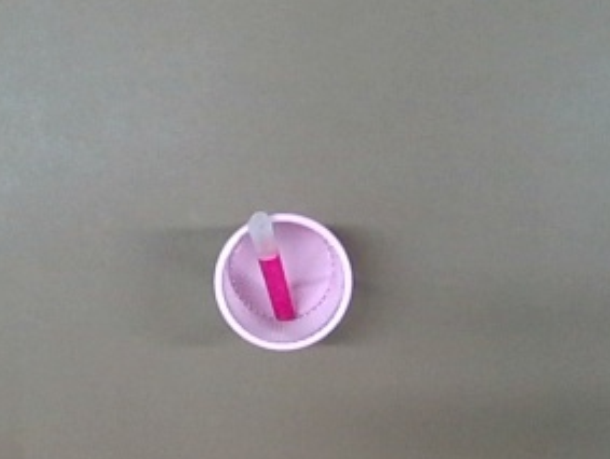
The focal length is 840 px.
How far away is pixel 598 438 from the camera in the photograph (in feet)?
2.153

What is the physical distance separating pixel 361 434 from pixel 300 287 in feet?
0.414

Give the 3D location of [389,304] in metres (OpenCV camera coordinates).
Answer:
(0.064, 0.059, 0.647)

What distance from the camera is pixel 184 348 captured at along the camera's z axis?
642mm

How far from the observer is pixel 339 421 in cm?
64.8

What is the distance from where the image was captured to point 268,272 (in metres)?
0.570

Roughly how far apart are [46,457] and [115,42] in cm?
32.8

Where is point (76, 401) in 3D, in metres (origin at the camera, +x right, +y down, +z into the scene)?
(-0.181, 0.136, 0.640)

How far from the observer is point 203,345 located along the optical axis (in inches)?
25.30

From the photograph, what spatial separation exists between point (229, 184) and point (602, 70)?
0.945 ft

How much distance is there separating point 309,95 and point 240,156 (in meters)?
0.068

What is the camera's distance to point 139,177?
2.089 ft

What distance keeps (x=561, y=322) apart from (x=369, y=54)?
9.83 inches

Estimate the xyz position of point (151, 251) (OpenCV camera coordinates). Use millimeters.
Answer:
(-118, 17, 639)

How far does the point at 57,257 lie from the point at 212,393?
0.160 m

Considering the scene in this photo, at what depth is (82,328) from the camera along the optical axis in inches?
25.15

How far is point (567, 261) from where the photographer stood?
65.1cm

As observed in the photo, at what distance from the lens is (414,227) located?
646 millimetres
